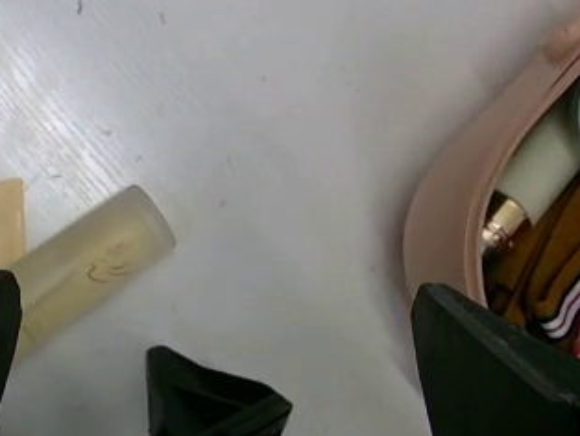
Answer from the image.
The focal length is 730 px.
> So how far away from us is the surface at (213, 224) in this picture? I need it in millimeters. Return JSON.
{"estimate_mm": 436}
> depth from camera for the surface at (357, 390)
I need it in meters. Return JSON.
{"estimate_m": 0.470}
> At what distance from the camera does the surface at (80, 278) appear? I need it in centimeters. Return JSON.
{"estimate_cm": 37.8}
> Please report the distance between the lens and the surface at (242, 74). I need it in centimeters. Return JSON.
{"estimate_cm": 44.2}
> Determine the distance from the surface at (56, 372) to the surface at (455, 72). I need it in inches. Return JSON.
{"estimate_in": 12.5}
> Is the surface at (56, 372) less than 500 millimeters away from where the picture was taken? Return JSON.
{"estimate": true}
